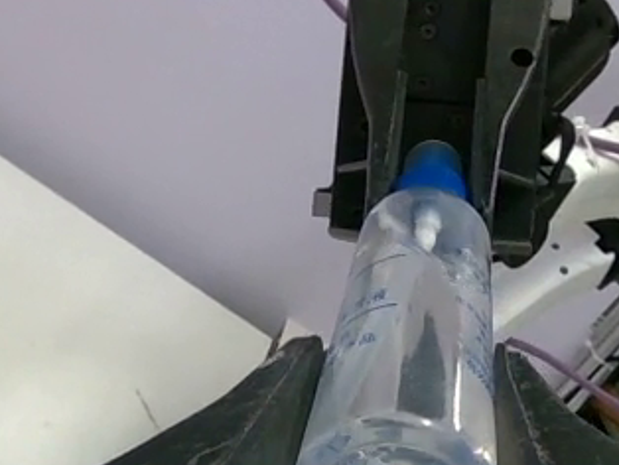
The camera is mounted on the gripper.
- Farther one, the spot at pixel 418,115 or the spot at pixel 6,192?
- The spot at pixel 6,192.
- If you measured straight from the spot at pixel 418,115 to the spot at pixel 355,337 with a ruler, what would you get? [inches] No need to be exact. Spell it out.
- Six inches.
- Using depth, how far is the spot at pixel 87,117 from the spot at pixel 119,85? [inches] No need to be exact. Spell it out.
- Two inches.
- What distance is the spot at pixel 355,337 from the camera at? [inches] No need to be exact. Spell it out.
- Five inches.
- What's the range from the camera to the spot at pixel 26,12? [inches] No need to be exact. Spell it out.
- Thirty-two inches.
